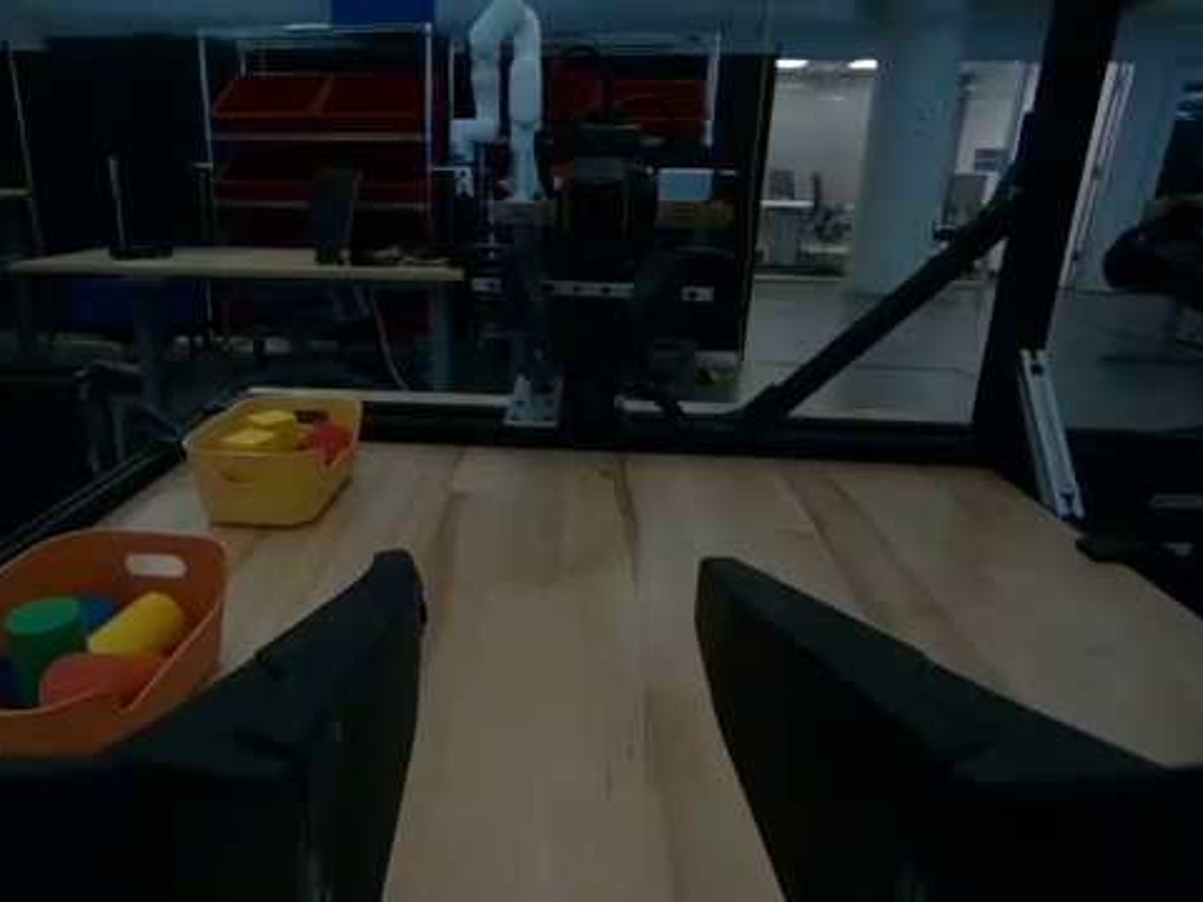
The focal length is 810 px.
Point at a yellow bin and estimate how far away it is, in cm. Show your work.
Pixel: (261, 489)
Edge pixels: (189, 461), (354, 461)
Apparent size = 354 - 189 = 165 px
Actual size ≈ 12.3 cm
Distance from the camera = focal length · actual size / apparent size = 810 · 12.3 / 165 = 60.4 cm
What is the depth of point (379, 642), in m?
0.078
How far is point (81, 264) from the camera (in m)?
3.178
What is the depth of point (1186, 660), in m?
0.437
